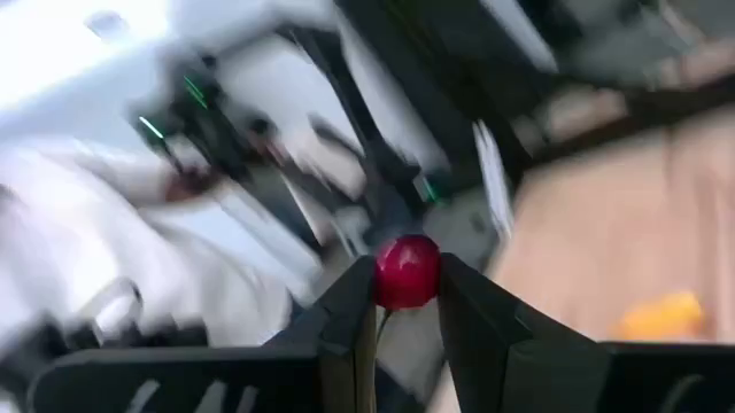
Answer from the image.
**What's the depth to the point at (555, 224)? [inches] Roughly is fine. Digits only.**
18

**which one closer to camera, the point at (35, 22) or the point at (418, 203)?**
point at (418, 203)

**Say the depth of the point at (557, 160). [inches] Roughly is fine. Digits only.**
21

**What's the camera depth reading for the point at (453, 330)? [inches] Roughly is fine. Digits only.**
3

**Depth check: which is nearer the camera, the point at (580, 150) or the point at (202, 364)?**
point at (202, 364)

